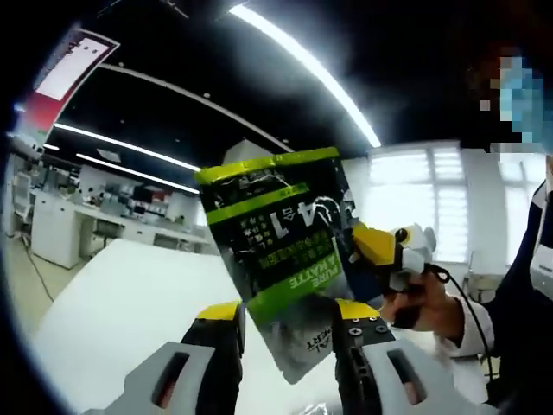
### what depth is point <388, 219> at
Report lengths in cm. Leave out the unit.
236

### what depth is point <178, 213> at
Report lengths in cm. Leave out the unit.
440

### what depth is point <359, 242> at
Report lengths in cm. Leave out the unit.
14

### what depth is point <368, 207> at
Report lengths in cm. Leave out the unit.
261

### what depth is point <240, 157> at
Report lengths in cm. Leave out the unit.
290

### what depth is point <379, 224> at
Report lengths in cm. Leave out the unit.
243

